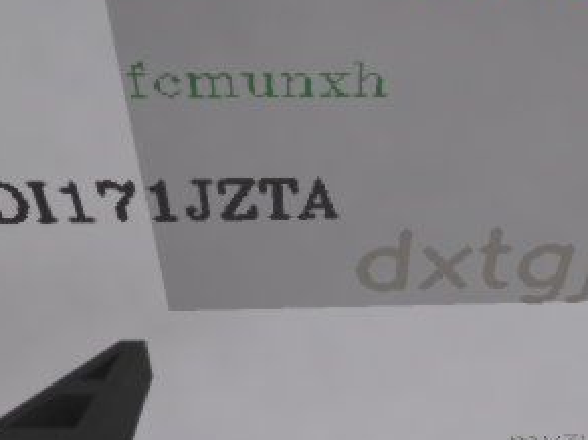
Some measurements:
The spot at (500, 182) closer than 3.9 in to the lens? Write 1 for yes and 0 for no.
0
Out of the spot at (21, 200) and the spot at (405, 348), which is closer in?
the spot at (21, 200)
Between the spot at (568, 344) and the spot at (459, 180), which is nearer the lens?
the spot at (459, 180)
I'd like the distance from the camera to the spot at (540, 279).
about 8 in
